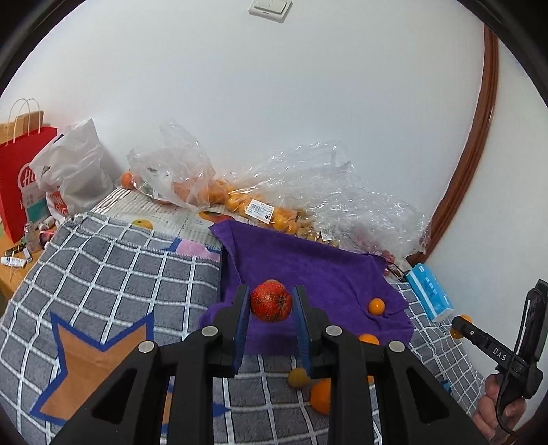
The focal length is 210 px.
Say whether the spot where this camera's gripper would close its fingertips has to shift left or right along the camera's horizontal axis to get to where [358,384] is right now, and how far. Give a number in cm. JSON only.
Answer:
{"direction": "right", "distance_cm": 2.7}

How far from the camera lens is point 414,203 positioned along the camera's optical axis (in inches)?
23.21

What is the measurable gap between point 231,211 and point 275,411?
391mm

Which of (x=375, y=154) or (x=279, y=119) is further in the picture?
(x=375, y=154)

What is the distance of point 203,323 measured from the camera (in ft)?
0.647

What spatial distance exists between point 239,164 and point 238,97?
0.166 m

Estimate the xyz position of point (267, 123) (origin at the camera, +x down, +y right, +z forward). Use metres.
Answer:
(-0.267, -0.006, 0.437)

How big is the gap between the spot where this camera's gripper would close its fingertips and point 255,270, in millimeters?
192

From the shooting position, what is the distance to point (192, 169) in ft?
0.947

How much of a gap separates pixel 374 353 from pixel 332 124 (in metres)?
0.514

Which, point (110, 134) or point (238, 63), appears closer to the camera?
point (238, 63)

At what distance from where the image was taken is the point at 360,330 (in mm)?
286

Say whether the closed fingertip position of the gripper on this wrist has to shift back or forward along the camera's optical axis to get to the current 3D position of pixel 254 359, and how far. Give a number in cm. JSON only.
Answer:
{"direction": "forward", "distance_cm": 7.0}

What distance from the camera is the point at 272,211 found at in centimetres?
44.3

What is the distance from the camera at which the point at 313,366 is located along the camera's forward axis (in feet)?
0.210

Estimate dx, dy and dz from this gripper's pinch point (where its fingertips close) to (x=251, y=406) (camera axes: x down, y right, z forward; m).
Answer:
(0.124, -0.018, 0.021)

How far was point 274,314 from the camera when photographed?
10.8 centimetres

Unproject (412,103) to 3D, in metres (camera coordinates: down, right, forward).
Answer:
(-0.390, 0.411, 0.408)

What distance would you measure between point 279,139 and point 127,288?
435 millimetres

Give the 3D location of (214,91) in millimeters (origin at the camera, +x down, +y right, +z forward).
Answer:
(-333, -126, 381)

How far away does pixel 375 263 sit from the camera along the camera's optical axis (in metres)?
0.428

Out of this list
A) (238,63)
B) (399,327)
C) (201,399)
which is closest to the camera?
(201,399)

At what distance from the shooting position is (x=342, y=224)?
1.487ft

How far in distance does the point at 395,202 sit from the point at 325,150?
0.591ft

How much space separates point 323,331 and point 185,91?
1.721ft

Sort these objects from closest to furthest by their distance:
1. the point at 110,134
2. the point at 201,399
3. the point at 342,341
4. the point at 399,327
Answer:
the point at 201,399 → the point at 342,341 → the point at 399,327 → the point at 110,134
